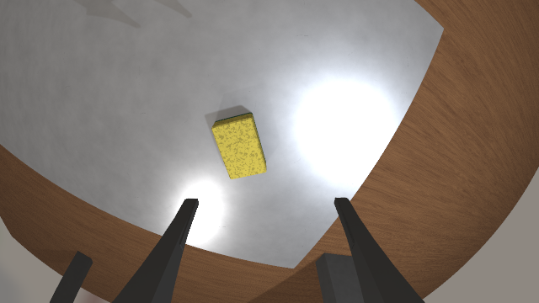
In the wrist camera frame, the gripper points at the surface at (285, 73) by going up.
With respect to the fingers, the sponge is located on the left.
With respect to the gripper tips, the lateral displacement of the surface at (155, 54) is 0.195 m to the left.
